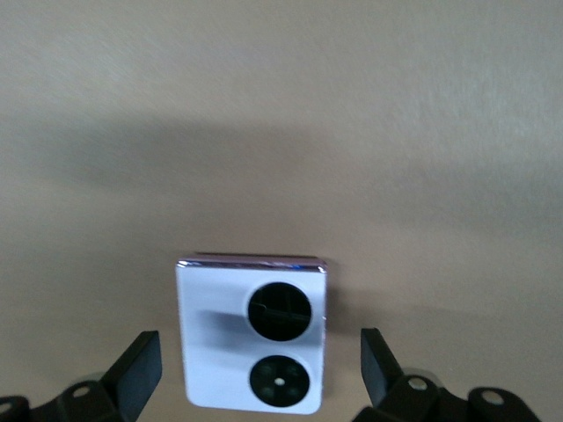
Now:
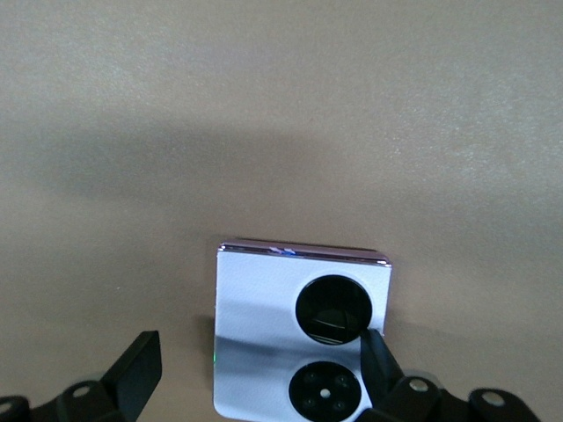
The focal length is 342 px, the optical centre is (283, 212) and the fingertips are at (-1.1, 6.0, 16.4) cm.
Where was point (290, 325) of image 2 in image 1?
[244, 326]
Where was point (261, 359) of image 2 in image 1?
[223, 355]
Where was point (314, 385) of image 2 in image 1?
[269, 375]
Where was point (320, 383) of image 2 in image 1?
[274, 374]
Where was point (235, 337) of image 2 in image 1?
[199, 338]
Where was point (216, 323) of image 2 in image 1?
[182, 327]
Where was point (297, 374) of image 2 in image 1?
[255, 367]
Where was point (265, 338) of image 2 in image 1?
[224, 337]
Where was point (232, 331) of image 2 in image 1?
[197, 333]
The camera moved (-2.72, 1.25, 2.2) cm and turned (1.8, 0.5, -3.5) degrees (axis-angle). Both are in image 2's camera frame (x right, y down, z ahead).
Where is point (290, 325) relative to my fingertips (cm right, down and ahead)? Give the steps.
Same point in image 1: (244, 326)
Lens distortion: small
With the camera's turn undone = (244, 326) rotated by (-1.8, -0.5, 3.5) degrees = (233, 335)
Disparity in x = 233 − 290 = -57 px
Pixels from centre = 233 − 283 = -50 px
Depth = (focal length × move right − pixels from centre × move ahead) ÷ disparity = (342 × (-2.72) − (-50) × 2.2) ÷ (-57) = (-930.24 − (-110)) ÷ (-57) = -820.24 ÷ (-57) = 14.4 cm
Right of the camera = (x − centre x) × depth ÷ focal length = (290 − 283) × 14.4 ÷ 342 = 0.3 cm
Down from the camera = (y − centre y) × depth ÷ focal length = (325 − 212) × 14.4 ÷ 342 = 4.8 cm
From the fingertips = (right, down, depth) − fingertips = (0.3, 4.8, 14.4) − (-1.1, 6.0, 16.4) = (1.4, -1.2, -2.0) cm
Is that point where the fingertips would close? maybe
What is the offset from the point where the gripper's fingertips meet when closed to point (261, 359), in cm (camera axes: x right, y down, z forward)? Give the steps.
Same point in image 1: (223, 355)
Lens distortion: small
With the camera's turn undone = (223, 355) rotated by (-1.8, -0.5, 3.5) degrees = (210, 364)
Disparity in x = 210 − 261 = -51 px
Pixels from centre = 210 − 283 = -73 px
Depth = (focal length × move right − pixels from centre × move ahead) ÷ disparity = (342 × (-2.72) − (-73) × 2.2) ÷ (-51) = (-930.24 − (-160.6)) ÷ (-51) = -769.64 ÷ (-51) = 15.1 cm
Right of the camera = (x − centre x) × depth ÷ focal length = (261 − 283) × 15.1 ÷ 342 = -1.0 cm
Down from the camera = (y − centre y) × depth ÷ focal length = (359 − 212) × 15.1 ÷ 342 = 6.5 cm
From the fingertips = (right, down, depth) − fingertips = (-1.0, 6.5, 15.1) − (-1.1, 6.0, 16.4) = (0.1, 0.5, -1.3) cm
Is that point where the fingertips would close? yes
